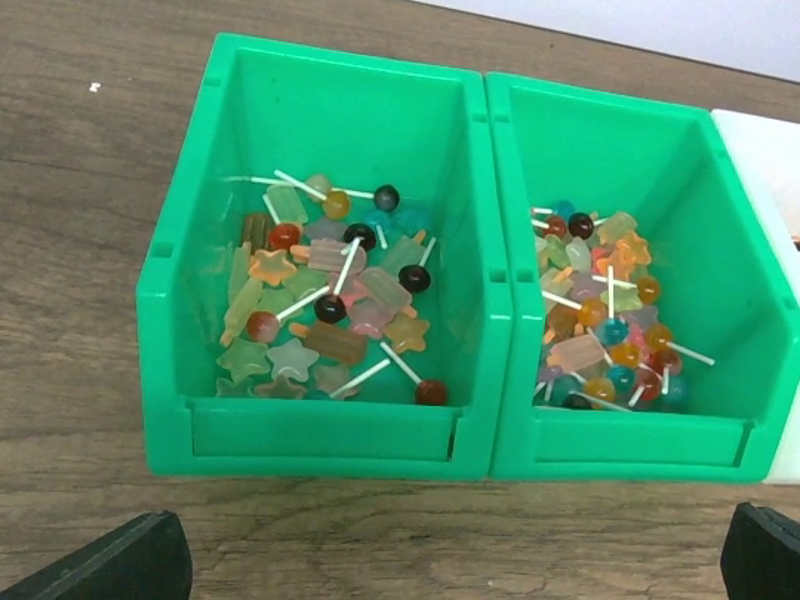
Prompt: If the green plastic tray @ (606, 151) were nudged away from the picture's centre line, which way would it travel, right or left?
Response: right

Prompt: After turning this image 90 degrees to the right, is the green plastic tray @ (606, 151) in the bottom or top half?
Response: bottom

